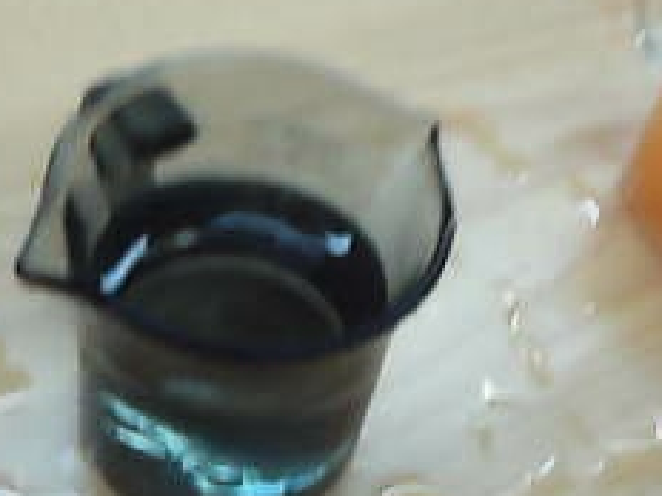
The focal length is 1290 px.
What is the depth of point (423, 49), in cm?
29.9
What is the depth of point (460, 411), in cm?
23.5
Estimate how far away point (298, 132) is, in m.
0.211
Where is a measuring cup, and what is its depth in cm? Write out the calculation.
Location: (241, 223)
Edges: (114, 485), (316, 66)
Size in the image = √((316 − 114)² + (485 − 66)²) = 465 px
Real size ≈ 7.6 cm
Depth = focal length × real size / size in the image = 1290 × 7.6 / 465 = 21.1 cm
